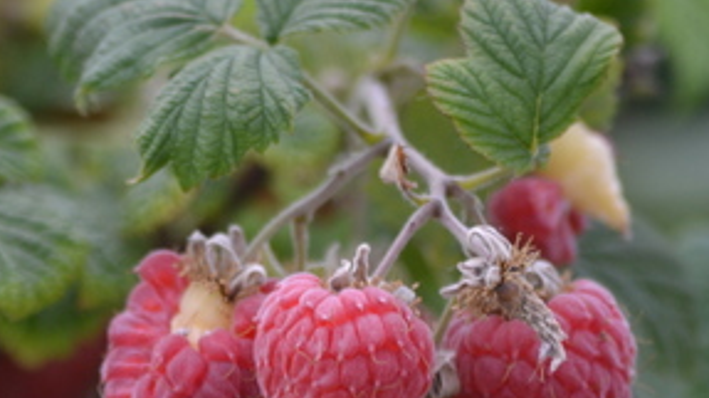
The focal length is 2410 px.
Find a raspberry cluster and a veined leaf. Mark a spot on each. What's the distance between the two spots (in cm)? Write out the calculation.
Raspberry cluster: at (361, 364), depth: about 23.2 cm
Veined leaf: at (520, 72), depth: about 24.4 cm
Difference in the image plane: about 3.4 cm
Depth difference = 24.4 - 23.2 = 1.2 cm
Distance = sqrt(difference in the image plane^2 + depth difference^2) = sqrt(3.4^2 + 1.2^2) = 3.6 cm
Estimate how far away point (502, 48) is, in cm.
24.7
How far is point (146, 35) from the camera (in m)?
0.263
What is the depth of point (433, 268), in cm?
28.2
